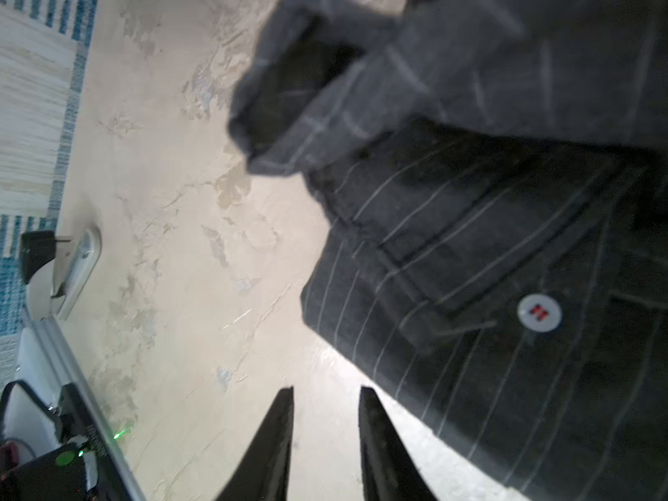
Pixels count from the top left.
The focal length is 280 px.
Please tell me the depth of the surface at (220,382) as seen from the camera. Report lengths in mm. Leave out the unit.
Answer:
217
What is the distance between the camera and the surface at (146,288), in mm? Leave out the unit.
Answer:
271
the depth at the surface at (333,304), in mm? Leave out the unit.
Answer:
136
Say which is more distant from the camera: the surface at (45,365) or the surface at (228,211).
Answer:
surface at (45,365)
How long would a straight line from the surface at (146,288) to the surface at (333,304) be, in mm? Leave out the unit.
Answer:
228
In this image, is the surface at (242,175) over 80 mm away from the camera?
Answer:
yes
